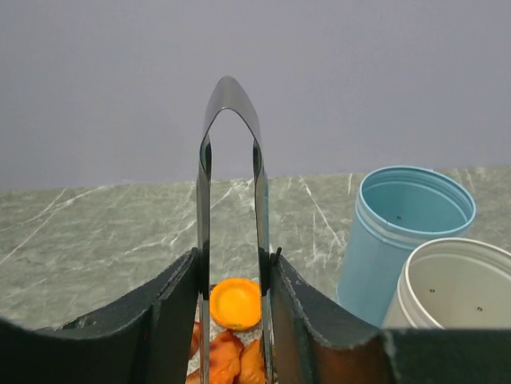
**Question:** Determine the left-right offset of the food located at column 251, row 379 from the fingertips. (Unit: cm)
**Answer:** right 0.8 centimeters

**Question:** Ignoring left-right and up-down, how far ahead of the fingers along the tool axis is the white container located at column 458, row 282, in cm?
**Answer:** about 7.4 centimeters

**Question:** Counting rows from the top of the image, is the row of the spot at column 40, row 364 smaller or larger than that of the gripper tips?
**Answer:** larger

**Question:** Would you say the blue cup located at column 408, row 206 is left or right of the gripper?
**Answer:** right

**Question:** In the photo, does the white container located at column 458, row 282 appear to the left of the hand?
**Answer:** no

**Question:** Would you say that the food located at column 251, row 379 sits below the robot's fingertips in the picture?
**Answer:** yes

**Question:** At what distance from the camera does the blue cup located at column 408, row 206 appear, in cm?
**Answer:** about 39.6 centimeters

